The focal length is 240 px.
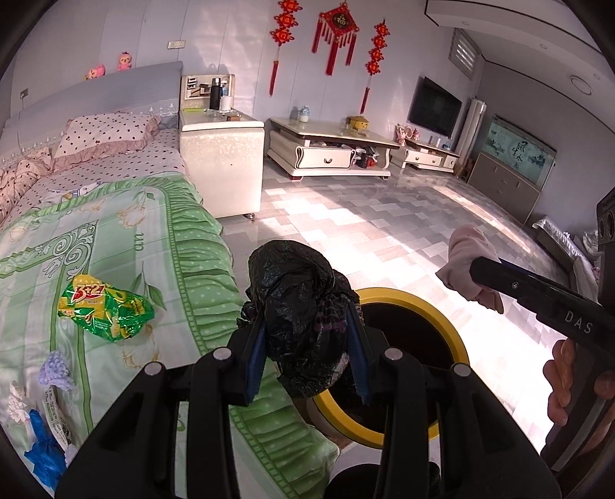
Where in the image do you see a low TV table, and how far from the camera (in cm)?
(331, 150), 200.6 cm

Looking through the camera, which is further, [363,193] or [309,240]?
[363,193]

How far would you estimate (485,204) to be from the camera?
10.174 ft

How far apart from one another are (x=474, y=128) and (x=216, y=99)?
4.72 m

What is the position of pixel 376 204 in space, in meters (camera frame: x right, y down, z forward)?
(0.591, -0.391, 1.992)

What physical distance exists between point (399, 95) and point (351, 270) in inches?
115.84

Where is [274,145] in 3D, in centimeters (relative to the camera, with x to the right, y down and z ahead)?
(-35.2, -106.0, 223.6)

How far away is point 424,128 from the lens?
3.36m

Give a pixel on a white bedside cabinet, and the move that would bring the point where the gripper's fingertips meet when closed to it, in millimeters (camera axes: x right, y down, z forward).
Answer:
(223, 161), offset (-449, -497, 999)

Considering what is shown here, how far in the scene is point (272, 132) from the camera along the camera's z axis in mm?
2202

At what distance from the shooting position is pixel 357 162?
2421 mm

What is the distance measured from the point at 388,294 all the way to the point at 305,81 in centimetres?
250.6

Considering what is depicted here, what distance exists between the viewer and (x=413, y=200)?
2.27 metres

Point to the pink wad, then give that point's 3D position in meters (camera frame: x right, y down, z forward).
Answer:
[469, 261], at (0.117, 0.009, 0.143)

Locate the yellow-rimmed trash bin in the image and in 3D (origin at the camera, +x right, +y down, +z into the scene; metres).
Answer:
(457,346), at (0.255, 0.166, 0.320)

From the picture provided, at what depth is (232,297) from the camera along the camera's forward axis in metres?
0.39

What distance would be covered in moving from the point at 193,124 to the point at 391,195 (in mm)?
1902

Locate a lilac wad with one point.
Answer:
(58, 369)

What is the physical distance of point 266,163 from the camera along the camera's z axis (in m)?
2.29

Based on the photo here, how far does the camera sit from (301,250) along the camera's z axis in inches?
4.88

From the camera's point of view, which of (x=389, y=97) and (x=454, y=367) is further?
(x=389, y=97)

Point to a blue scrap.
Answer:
(42, 457)

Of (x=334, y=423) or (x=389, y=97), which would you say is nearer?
(x=334, y=423)
